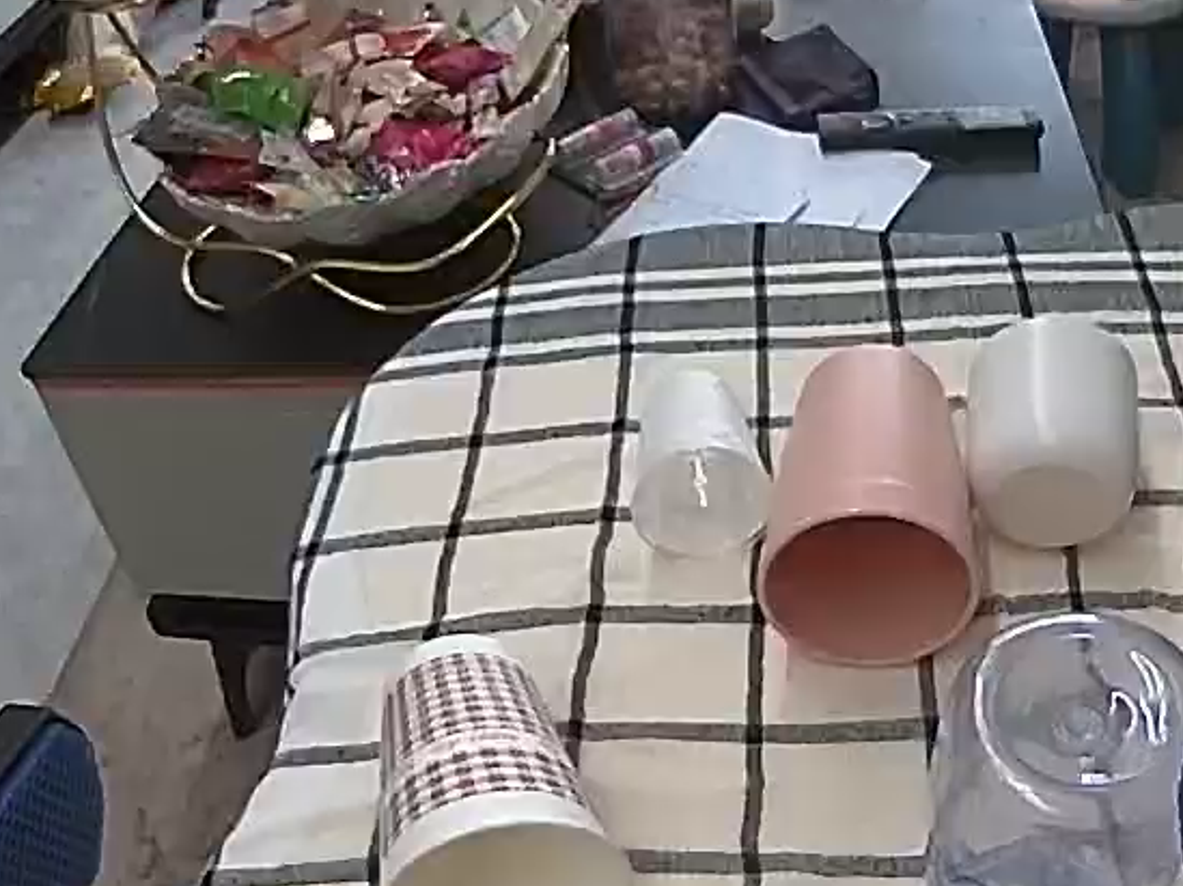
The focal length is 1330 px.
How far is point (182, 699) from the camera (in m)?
1.069
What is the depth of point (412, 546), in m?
0.515
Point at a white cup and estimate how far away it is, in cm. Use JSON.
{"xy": [1056, 434], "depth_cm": 45.0}
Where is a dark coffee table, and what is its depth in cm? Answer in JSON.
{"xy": [981, 3], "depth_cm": 107.9}
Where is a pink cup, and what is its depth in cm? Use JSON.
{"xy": [867, 509], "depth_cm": 41.0}
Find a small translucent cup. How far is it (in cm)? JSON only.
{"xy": [701, 466], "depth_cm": 47.5}
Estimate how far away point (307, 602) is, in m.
0.497
